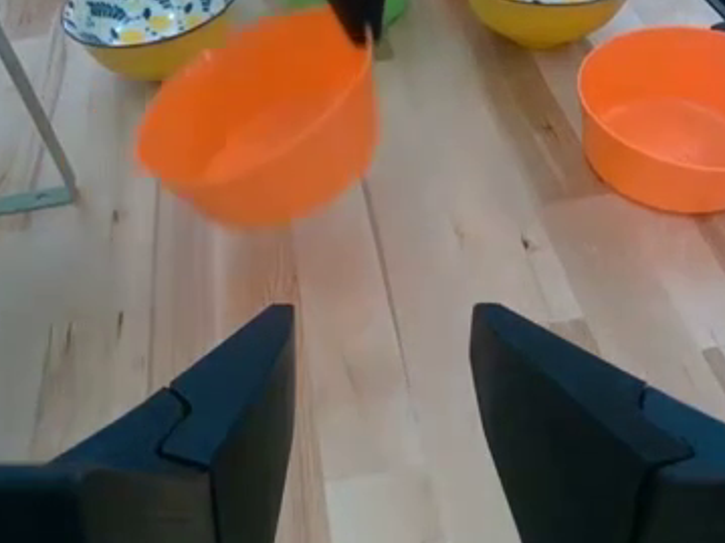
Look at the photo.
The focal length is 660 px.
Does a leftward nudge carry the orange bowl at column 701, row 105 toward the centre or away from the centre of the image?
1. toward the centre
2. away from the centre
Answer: 1. toward the centre
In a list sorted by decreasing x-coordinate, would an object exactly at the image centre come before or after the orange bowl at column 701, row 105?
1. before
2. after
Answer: 2. after
